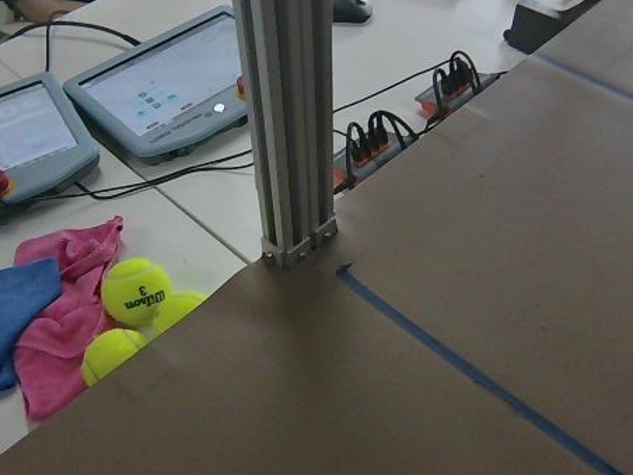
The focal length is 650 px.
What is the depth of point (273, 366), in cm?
49.1
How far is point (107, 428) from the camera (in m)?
0.467
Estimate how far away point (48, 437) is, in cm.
46.6
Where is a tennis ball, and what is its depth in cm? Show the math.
Pixel: (135, 285)
Edges: (114, 317), (152, 263)
Size in pixels = √((152 - 114)² + (317 - 263)²) = 66 px
Physical size ≈ 6.0 cm
Depth = focal length × physical size / size in pixels = 650 × 6.0 / 66 = 59.1 cm
